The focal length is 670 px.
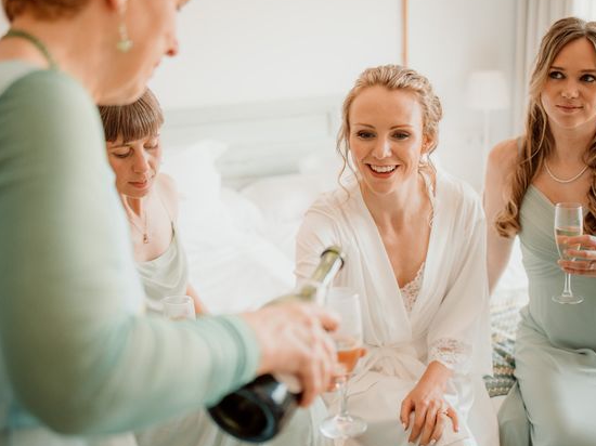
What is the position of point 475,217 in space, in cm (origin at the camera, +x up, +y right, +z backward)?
(2, 52, -196)

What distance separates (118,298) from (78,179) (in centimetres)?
11

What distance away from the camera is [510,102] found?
16.0 ft

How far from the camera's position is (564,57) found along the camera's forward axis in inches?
82.9

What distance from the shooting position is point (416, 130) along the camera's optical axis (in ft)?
6.30

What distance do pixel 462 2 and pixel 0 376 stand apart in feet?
14.7

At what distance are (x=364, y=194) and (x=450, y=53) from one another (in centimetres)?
301

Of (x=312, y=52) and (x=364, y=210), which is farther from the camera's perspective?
(x=312, y=52)

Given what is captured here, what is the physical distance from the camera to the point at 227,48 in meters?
4.00

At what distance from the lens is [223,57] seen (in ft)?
13.1

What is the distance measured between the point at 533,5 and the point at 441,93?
84 cm

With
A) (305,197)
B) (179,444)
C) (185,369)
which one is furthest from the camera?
(305,197)

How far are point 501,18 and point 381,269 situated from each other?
11.4ft

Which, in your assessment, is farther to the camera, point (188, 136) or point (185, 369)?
point (188, 136)

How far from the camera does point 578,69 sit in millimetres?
2087

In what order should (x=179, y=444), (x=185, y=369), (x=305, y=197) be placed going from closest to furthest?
(x=185, y=369), (x=179, y=444), (x=305, y=197)

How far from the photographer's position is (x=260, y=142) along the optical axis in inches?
163

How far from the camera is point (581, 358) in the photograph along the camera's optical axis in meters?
2.06

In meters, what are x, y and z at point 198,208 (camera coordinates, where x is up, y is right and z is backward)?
(0.07, -0.50, -3.42)

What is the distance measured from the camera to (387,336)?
189 centimetres

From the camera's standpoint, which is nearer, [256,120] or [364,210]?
[364,210]

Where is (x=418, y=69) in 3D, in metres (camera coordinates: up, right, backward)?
(1.06, 0.84, -4.63)

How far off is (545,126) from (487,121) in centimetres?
253
